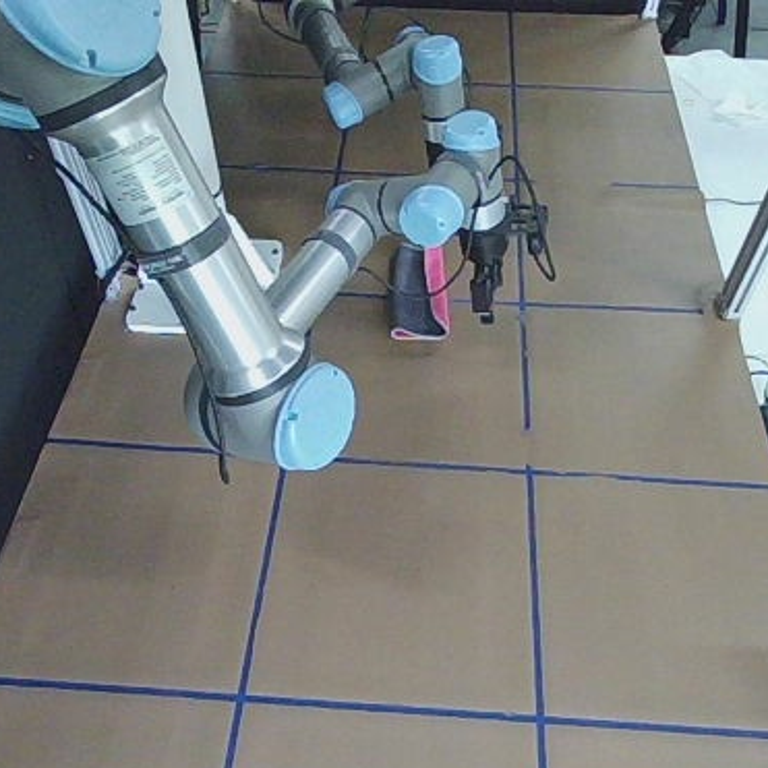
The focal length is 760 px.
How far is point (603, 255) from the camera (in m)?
1.56
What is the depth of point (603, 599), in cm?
110.7
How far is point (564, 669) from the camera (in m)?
1.05
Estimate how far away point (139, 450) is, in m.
1.26
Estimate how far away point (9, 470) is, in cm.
133.9
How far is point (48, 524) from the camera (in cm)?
118.1
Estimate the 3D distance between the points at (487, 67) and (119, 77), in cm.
166.9
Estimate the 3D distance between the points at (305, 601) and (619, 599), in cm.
45.7
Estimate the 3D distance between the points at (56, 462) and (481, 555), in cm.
70.1
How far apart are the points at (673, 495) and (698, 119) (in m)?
1.35
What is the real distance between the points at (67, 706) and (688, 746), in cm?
81.5
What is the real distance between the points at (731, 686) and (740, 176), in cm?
139.4
